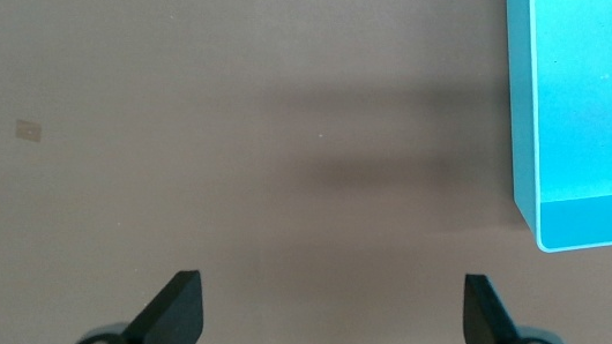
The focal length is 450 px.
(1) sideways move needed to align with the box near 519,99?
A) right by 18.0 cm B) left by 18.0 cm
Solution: A)
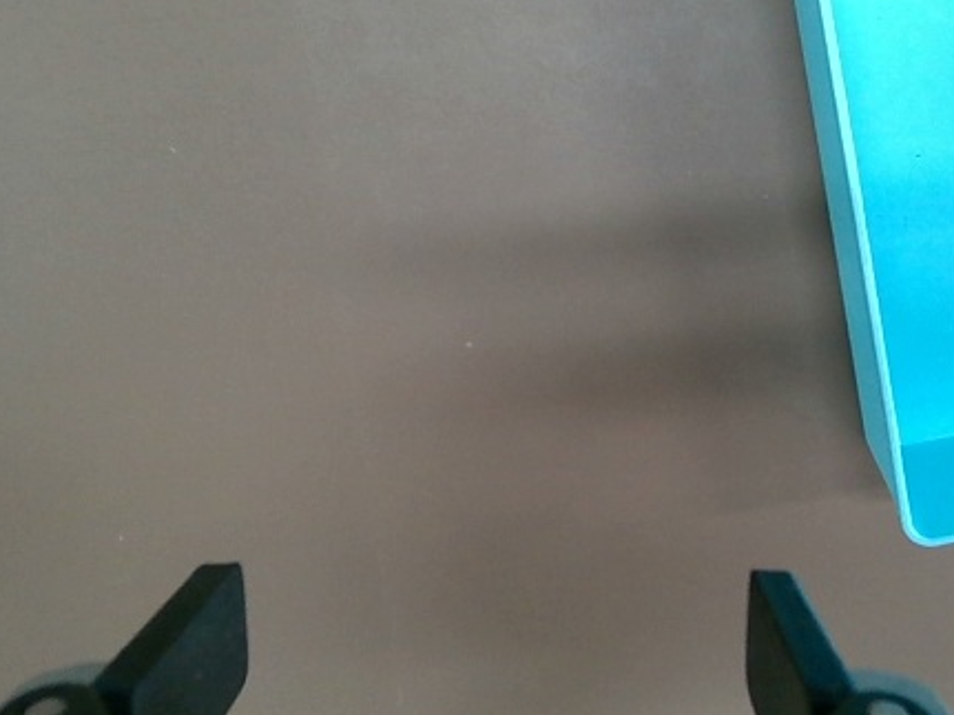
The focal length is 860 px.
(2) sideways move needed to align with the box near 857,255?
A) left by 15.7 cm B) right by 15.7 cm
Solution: B)
